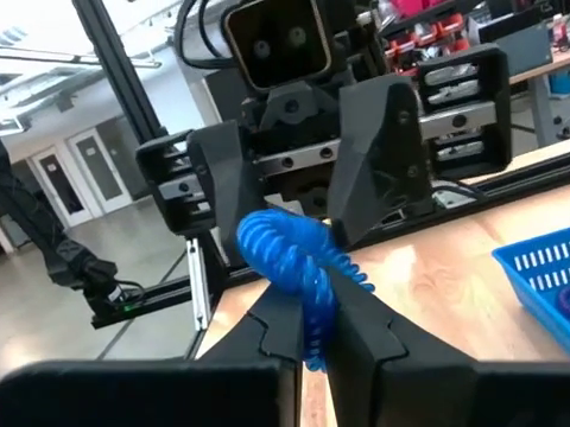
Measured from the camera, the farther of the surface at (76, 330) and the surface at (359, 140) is the surface at (76, 330).
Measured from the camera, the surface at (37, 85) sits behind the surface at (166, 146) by 4.353 m.
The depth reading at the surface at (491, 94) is 0.166 m.
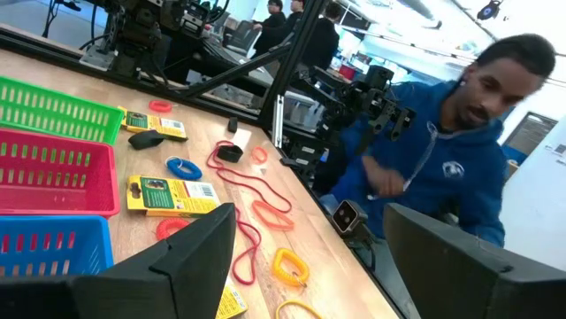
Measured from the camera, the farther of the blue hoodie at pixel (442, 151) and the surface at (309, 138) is the surface at (309, 138).
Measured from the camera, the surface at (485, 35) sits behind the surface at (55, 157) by 2.933 m.
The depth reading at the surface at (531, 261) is 0.063 m.
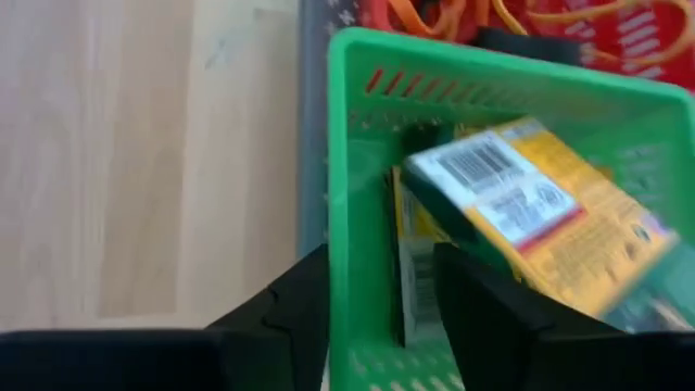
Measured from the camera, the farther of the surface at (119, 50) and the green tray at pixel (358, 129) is the surface at (119, 50).
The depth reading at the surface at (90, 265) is 0.239 m.
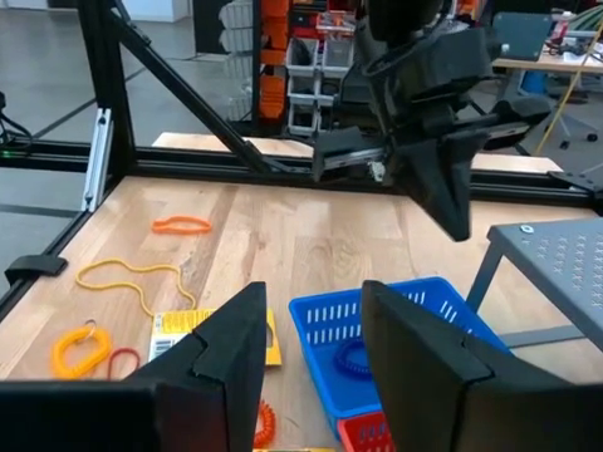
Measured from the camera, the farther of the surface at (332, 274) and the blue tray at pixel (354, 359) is the surface at (332, 274).
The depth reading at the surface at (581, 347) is 0.408 m.
